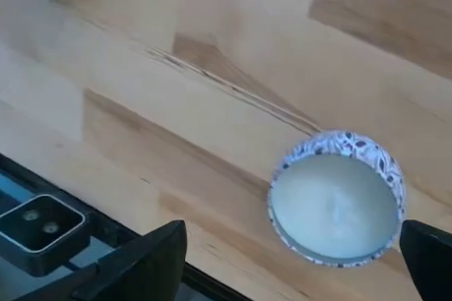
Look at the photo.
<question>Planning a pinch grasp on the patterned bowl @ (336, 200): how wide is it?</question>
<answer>5.9 cm</answer>
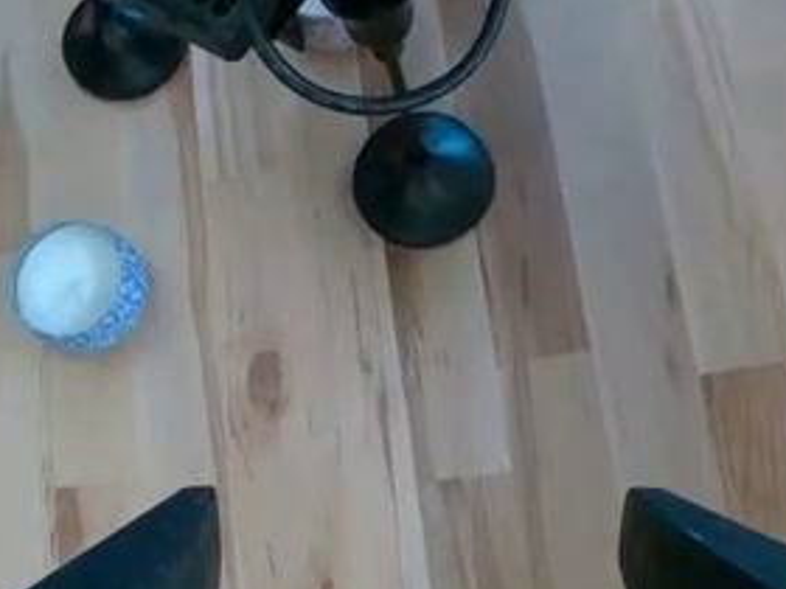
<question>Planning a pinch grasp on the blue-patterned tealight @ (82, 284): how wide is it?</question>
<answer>6.4 cm</answer>
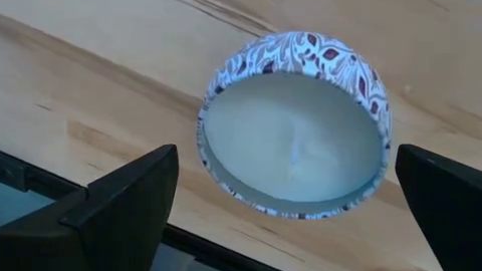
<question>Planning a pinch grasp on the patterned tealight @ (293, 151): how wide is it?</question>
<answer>5.8 cm</answer>
